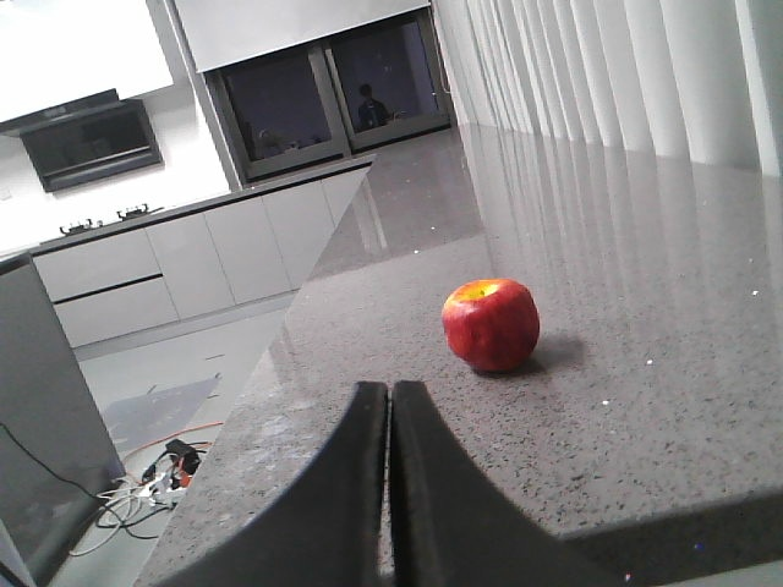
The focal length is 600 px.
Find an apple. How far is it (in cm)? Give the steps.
Location: (491, 314)
Opposite edges: (443, 325), (538, 325)
Span in the image = 538 - 443 = 95 px
Physical span ~ 6.9 cm
Depth = focal length * physical span / span in the image = 600 * 6.9 / 95 = 43.6 cm
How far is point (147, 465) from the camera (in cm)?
243.9
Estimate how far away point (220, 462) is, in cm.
44.4
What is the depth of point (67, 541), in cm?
200.8
